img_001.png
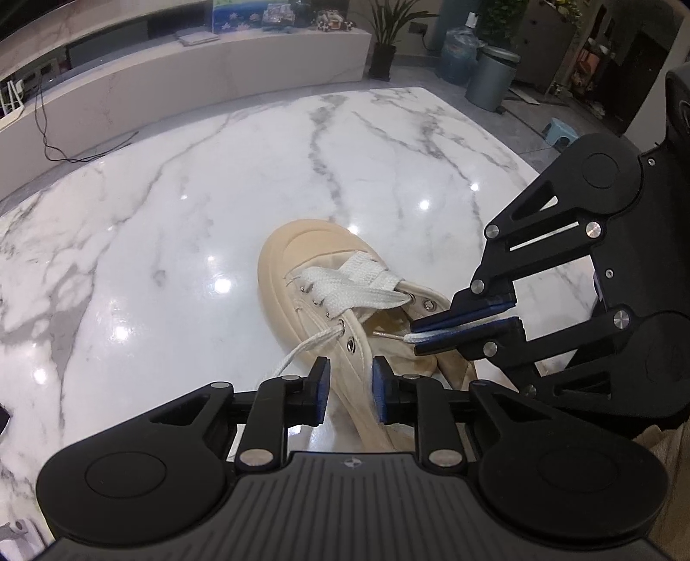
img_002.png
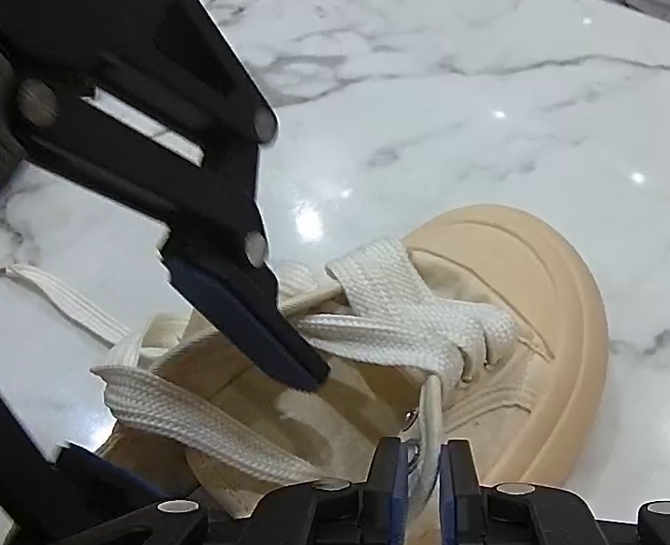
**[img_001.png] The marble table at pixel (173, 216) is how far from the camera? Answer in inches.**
12.4in

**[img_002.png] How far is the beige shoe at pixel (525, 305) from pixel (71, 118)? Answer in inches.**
6.7in

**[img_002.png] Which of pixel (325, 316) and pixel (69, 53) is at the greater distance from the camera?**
pixel (325, 316)

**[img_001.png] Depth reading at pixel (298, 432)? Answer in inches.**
8.8in

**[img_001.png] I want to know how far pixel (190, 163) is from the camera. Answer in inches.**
14.4in

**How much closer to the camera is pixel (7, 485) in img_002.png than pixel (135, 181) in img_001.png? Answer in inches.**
9.1in

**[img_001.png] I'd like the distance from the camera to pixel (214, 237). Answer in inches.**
12.1in

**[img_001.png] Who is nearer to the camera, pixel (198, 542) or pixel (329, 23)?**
pixel (198, 542)

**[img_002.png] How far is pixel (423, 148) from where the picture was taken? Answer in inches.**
15.7in

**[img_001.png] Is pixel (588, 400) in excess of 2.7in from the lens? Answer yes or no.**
yes

